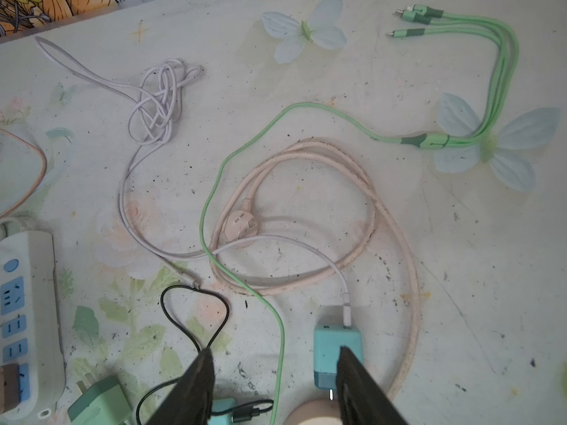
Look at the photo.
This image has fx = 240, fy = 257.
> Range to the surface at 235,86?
Roughly 310 mm from the viewpoint.
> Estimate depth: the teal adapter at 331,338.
The camera is 199 mm from the teal adapter at 331,338.
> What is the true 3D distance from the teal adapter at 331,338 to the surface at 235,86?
That's roughly 292 mm.
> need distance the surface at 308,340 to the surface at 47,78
Close to 529 mm.
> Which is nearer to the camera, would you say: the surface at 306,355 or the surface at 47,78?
The surface at 306,355 is in front.
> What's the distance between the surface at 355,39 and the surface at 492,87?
About 152 mm, straight-line.
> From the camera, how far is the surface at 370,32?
That's 296 mm.
